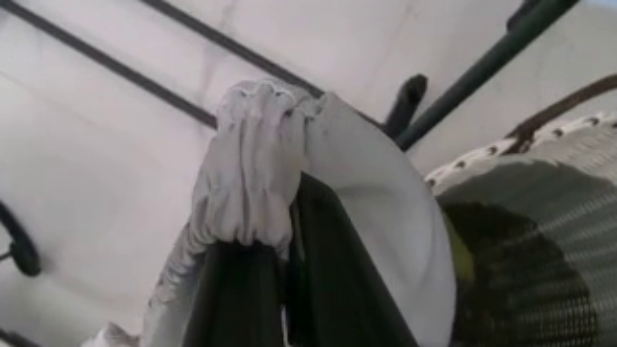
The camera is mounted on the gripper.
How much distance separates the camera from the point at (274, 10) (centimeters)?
113.8 centimeters
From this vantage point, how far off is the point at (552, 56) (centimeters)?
125.3 centimeters
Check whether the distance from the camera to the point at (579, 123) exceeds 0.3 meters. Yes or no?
Yes
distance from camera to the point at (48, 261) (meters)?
0.898 meters
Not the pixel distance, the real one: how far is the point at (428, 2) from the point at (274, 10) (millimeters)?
298 millimeters
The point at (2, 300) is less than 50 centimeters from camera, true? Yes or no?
No
